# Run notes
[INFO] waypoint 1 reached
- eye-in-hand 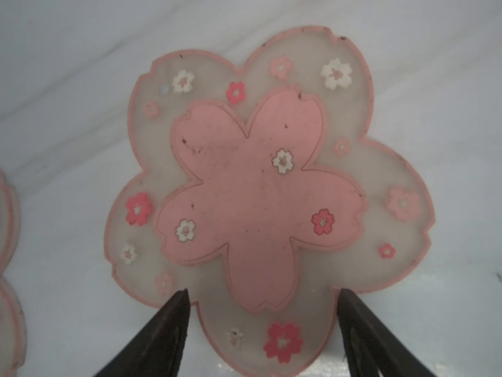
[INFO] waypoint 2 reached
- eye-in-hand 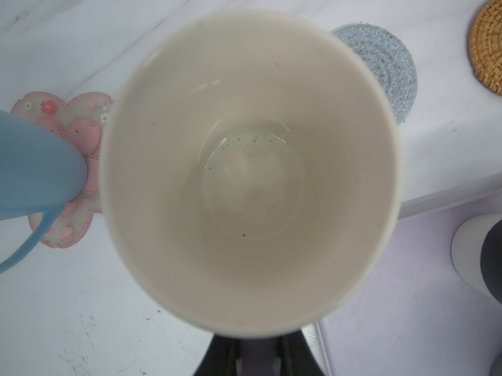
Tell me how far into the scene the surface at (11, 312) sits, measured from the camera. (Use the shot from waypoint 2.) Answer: Around 9.0 inches.
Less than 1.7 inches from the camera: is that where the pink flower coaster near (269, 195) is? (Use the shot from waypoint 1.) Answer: no
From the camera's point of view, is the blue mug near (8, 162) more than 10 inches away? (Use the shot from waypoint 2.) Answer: no
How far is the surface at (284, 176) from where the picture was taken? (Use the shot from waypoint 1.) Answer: Roughly 3.9 inches.
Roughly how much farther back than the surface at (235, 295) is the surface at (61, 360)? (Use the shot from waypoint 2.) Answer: by 6.0 inches
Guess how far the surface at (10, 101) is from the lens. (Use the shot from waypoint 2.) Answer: 9.2 inches from the camera.
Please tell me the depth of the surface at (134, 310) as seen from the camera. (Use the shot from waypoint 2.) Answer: I'd estimate 8.6 inches.
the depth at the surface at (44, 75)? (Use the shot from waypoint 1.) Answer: That's 4.8 inches.
